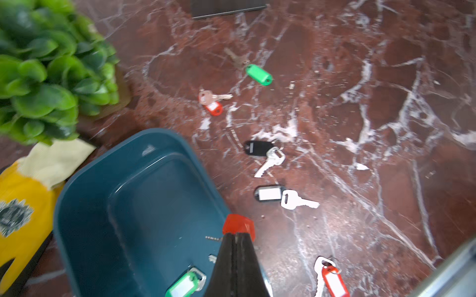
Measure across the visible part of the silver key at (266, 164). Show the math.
Physical size ~ 5.5 cm
Edges: (254, 176), (281, 151)
Size in pixels = sqrt((281 - 254)**2 + (176 - 151)**2) = 37 px
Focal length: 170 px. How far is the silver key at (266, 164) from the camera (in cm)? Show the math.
Depth = focal length * physical size / size in pixels = 170 * 5.5 / 37 = 25.3 cm
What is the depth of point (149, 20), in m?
0.315
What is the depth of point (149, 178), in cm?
24.7
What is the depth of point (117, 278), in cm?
19.6
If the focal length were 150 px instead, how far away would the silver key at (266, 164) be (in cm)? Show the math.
Depth = focal length * physical size / size in pixels = 150 * 5.5 / 37 = 22.3 cm
